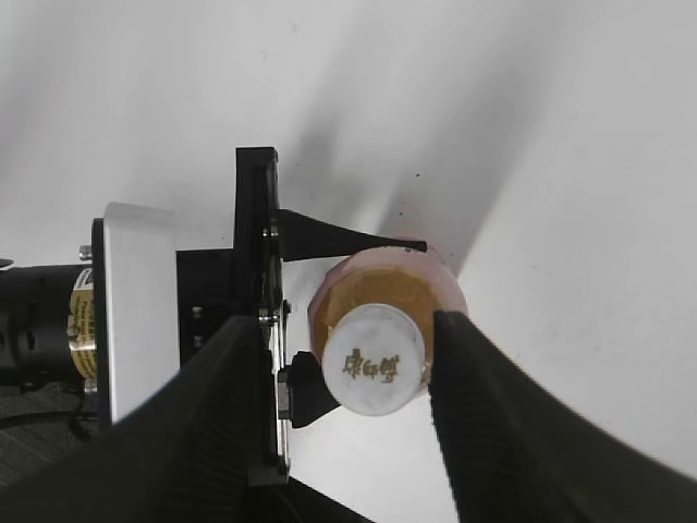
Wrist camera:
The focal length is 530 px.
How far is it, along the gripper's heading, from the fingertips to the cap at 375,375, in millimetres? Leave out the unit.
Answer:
18
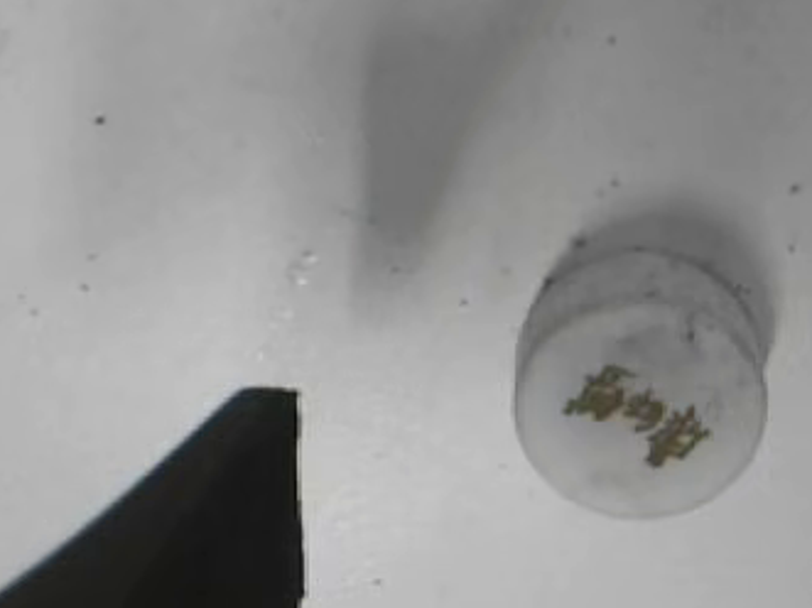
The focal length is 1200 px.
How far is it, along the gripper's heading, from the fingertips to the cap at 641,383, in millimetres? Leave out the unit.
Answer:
11
